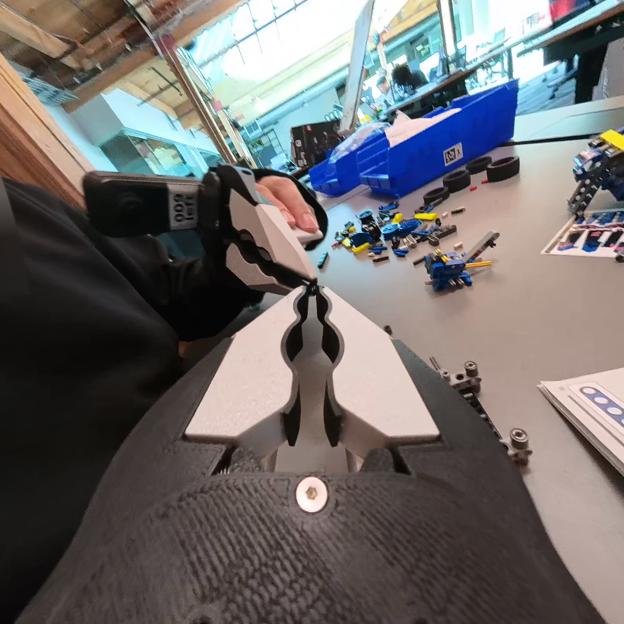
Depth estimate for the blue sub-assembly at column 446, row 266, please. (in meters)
Estimated at 0.261m.

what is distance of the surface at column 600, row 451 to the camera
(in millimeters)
Roughly 124mm.

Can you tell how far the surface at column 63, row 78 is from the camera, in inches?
Maybe 140.2in.

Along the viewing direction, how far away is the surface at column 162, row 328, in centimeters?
Roughly 33.1cm.

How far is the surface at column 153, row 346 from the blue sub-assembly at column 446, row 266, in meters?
The distance is about 0.327m.

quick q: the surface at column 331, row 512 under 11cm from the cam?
Yep

